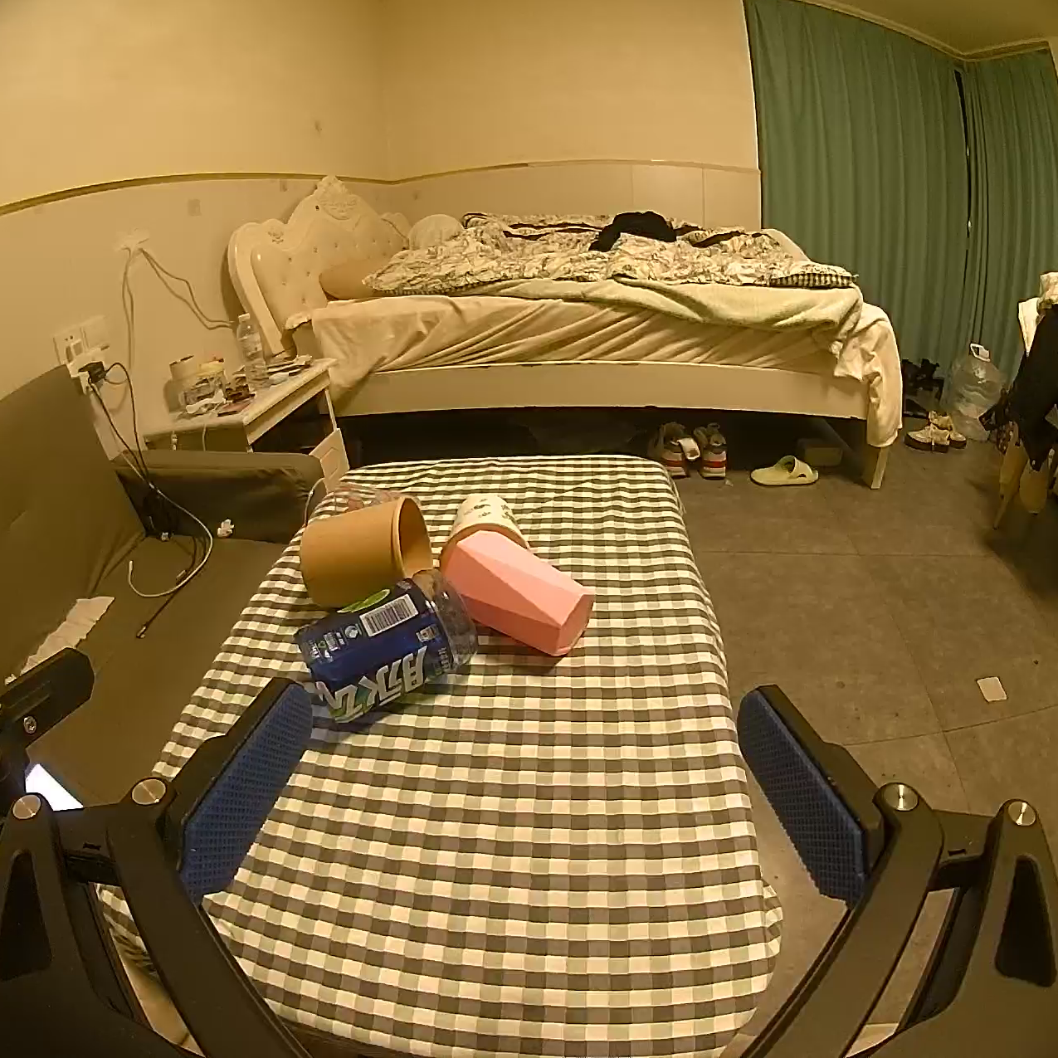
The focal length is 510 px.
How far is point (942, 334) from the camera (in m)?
2.271
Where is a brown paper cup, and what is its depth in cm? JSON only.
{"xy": [354, 553], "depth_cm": 36.0}
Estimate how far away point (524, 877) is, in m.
0.224
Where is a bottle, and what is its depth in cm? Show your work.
Location: (382, 647)
Opposite edges: (364, 598), (408, 692)
Apparent size = √((408 - 364)² + (692 - 598)²) = 104 px
Real size ≈ 6.6 cm
Depth = focal length × real size / apparent size = 510 × 6.6 / 104 = 32.4 cm
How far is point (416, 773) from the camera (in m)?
0.282
